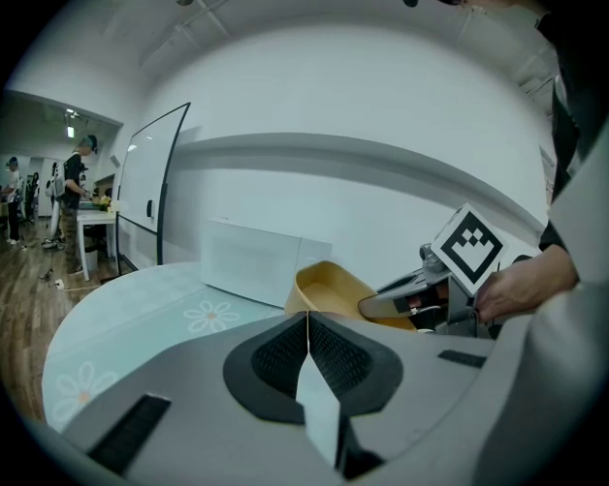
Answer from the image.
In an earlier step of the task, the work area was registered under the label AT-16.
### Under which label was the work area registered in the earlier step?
Label AT-16

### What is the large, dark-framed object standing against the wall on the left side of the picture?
It is a whiteboard.

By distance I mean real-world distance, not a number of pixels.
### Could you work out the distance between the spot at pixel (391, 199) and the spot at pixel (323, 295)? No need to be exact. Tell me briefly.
approx 71 cm

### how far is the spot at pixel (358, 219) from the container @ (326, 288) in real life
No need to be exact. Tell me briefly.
61 cm or so.

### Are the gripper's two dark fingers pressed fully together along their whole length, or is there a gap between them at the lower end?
There is a gap between the fingers at the lower end.

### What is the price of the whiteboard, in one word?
Unknown

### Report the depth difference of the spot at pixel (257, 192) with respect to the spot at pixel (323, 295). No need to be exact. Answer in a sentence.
The gap is 63 cm.

